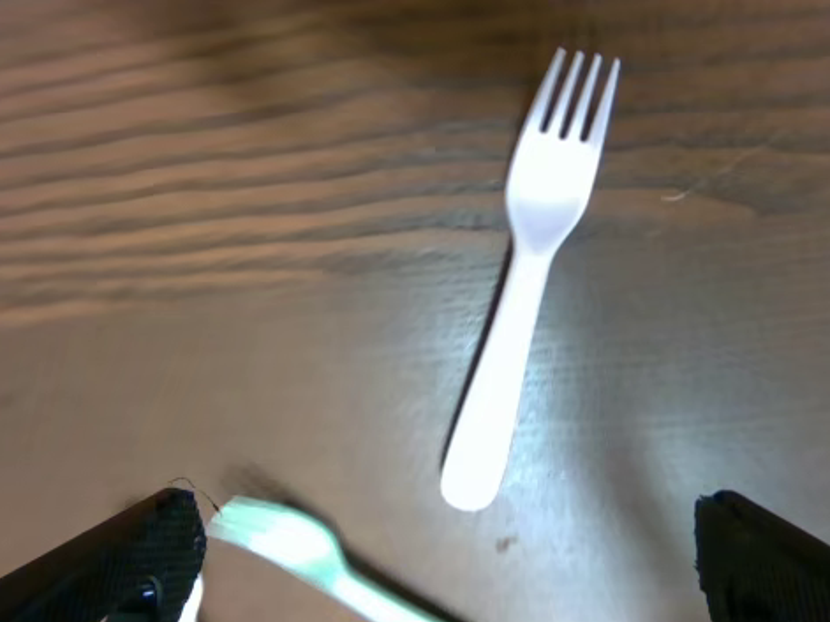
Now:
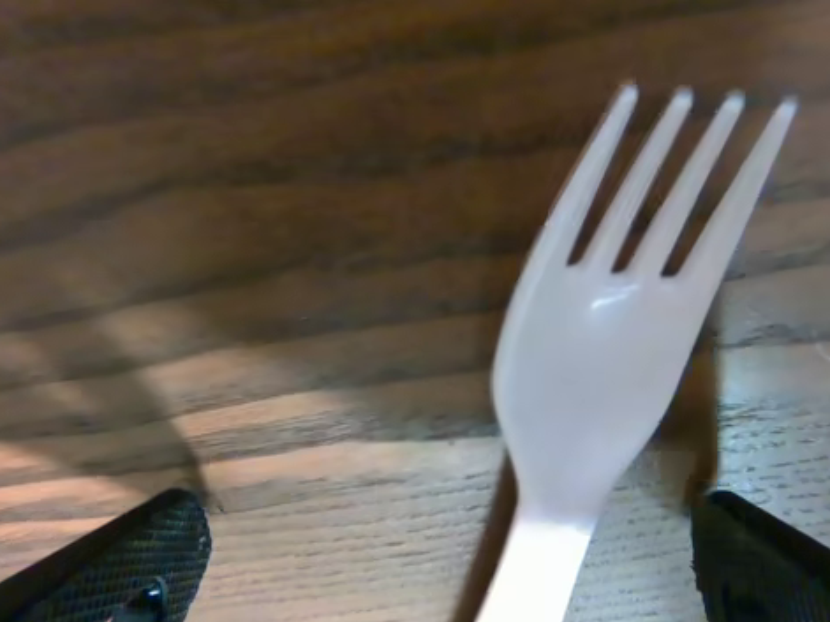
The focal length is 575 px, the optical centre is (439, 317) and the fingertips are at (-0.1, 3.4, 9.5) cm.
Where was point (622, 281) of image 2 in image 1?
[565, 142]
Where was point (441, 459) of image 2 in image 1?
[474, 245]
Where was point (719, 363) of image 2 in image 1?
[605, 197]
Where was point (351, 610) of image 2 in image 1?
[413, 352]
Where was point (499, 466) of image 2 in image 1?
[505, 247]
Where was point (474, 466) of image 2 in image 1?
[492, 250]
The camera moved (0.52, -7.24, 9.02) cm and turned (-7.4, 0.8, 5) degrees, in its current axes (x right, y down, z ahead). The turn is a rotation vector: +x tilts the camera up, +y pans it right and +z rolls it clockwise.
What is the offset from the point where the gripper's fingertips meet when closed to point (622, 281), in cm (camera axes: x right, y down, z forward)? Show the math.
Match in image 1: (565, 142)
Lens distortion: small
With the camera's turn undone = (565, 142) rotated by (7.4, -0.8, -5) degrees = (543, 47)
Parallax in y = 47 - 281 = -234 px
Pixels from centre = 47 - 317 = -270 px
Depth = (focal length * move down - pixels from centre * move ahead) / parallax = (575 * (-7.24) - (-270) * 9.02) / (-234) = (-4163 - (-2435.4)) / (-234) = -1727.6 / (-234) = 7.4 cm
Right of the camera = (x - centre x) * depth / focal length = (622 - 439) * 7.4 / 575 = 2.4 cm
Down from the camera = (y - centre y) * depth / focal length = (281 - 317) * 7.4 / 575 = -0.5 cm
Offset = (right, down, depth) - fingertips = (2.4, -0.5, 7.4) - (-0.1, 3.4, 9.5) = (2.5, -3.9, -2.1) cm
Is that point where the fingertips would close? no
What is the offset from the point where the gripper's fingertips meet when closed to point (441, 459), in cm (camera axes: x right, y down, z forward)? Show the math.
Match in image 1: (474, 245)
Lens distortion: small
With the camera's turn undone = (474, 245) rotated by (7.4, -0.8, -5) degrees = (457, 166)
Parallax in y = 166 - 459 = -293 px
Pixels from centre = 166 - 317 = -151 px
Depth = (focal length * move down - pixels from centre * move ahead) / parallax = (575 * (-7.24) - (-151) * 9.02) / (-293) = (-4163 - (-1362.02)) / (-293) = -2800.98 / (-293) = 9.6 cm
Right of the camera = (x - centre x) * depth / focal length = (441 - 439) * 9.6 / 575 = 0.0 cm
Down from the camera = (y - centre y) * depth / focal length = (459 - 317) * 9.6 / 575 = 2.4 cm
Offset = (right, down, depth) - fingertips = (0.0, 2.4, 9.6) - (-0.1, 3.4, 9.5) = (0.1, -1.0, 0.1) cm
Is that point where the fingertips would close? yes
